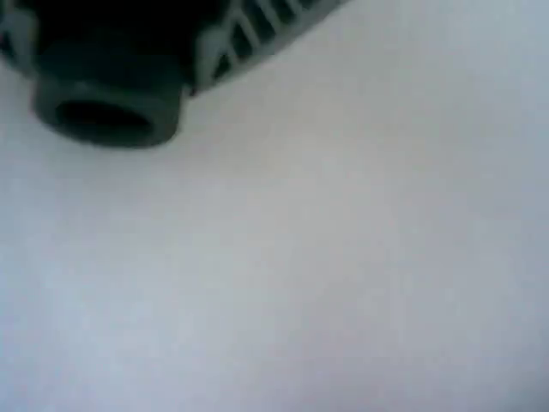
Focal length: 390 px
| measured depth of the spot at (545,297) | 12.0 centimeters. |
| measured depth of the spot at (240,57) | 8.4 centimeters. |
| distance from the spot at (240,57) to the spot at (545,297) | 11.6 centimeters. |
